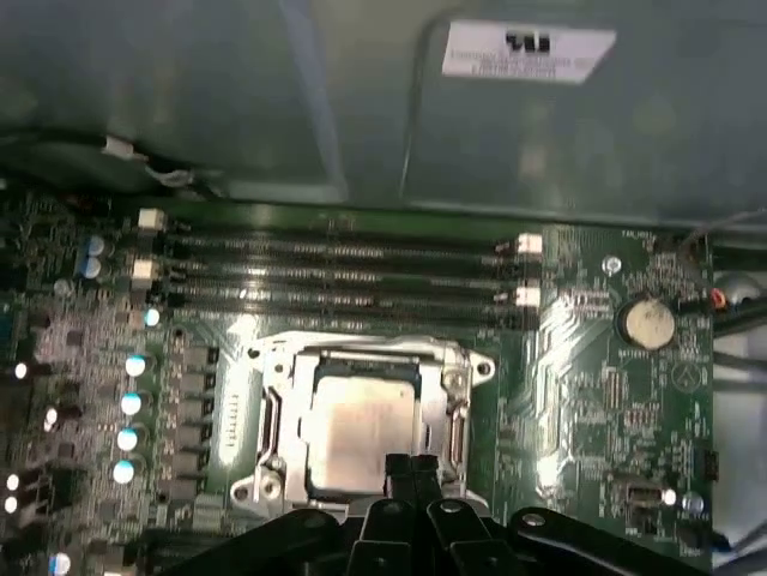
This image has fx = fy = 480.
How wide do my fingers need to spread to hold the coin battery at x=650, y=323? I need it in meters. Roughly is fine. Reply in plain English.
The coin battery at x=650, y=323 is roughly 0.02 meters across.
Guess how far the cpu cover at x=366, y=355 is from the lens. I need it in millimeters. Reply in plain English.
Looking through the camera, the cpu cover at x=366, y=355 is about 191 millimeters away.
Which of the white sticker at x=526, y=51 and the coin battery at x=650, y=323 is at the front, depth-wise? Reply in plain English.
Of the white sticker at x=526, y=51 and the coin battery at x=650, y=323, the lower depth value goes to the white sticker.
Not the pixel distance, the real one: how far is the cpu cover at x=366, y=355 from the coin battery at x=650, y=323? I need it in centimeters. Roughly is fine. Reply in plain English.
A string stretched from the cpu cover at x=366, y=355 to the coin battery at x=650, y=323 would measure 12 centimeters.
